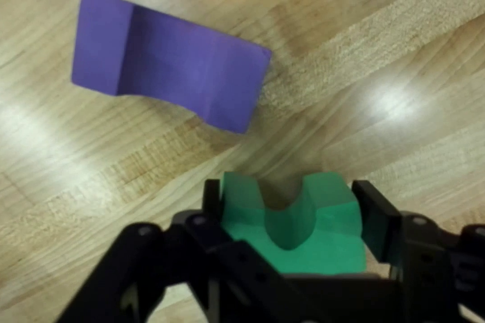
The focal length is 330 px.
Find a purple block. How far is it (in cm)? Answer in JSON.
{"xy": [148, 54], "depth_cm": 13.9}
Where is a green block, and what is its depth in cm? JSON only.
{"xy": [306, 236], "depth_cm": 14.7}
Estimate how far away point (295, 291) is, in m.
0.08
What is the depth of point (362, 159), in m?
0.18
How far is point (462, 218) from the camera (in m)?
0.20
